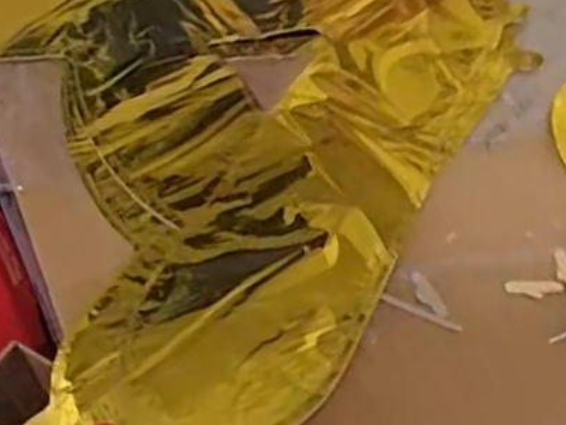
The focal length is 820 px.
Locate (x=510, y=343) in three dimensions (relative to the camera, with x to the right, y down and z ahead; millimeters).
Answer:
(107, 62, 393)

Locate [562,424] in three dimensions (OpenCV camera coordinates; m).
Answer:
(0.123, 0.093, 0.368)

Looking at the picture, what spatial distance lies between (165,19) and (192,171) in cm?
13.2

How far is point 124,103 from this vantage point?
49.1 centimetres

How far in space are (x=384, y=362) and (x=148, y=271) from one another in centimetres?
12.9

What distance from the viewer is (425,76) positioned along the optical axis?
1.639ft

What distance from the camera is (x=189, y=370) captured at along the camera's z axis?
0.386 meters

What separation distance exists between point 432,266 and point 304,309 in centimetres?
7.2

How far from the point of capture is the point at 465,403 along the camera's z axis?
1.235 feet

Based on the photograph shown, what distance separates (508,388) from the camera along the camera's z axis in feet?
1.242

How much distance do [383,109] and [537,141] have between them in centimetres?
9.0

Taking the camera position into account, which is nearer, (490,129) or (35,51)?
(490,129)

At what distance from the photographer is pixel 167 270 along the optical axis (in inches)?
16.69

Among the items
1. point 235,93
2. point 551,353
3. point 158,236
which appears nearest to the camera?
point 551,353

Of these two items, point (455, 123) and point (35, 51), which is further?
point (35, 51)

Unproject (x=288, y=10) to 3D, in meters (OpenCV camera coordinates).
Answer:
(0.004, -0.133, 0.535)

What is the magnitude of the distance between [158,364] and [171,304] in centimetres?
3.5

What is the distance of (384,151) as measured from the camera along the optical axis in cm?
46.3

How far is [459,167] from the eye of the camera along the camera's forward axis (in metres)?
0.462

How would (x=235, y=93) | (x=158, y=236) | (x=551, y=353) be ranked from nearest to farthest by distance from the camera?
1. (x=551, y=353)
2. (x=158, y=236)
3. (x=235, y=93)

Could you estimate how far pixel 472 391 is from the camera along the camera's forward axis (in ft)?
1.248

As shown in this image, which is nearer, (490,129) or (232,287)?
(232,287)

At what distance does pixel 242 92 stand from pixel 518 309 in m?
0.202
